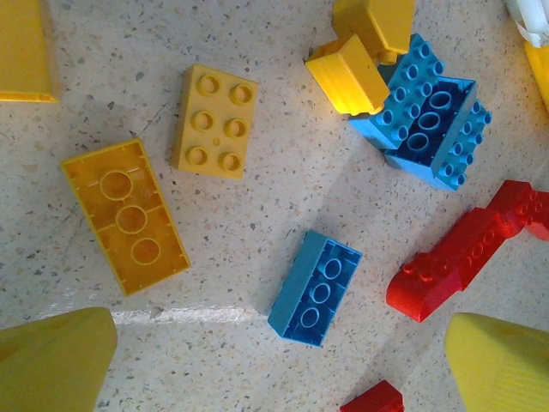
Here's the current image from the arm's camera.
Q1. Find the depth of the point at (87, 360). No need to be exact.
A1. 82 millimetres

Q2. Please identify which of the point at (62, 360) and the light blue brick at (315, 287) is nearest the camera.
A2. the point at (62, 360)

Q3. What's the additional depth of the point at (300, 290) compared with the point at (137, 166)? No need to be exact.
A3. 49 millimetres

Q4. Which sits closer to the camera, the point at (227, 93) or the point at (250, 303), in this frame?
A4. the point at (227, 93)

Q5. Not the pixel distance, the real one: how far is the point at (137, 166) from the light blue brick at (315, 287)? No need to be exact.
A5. 118 millimetres

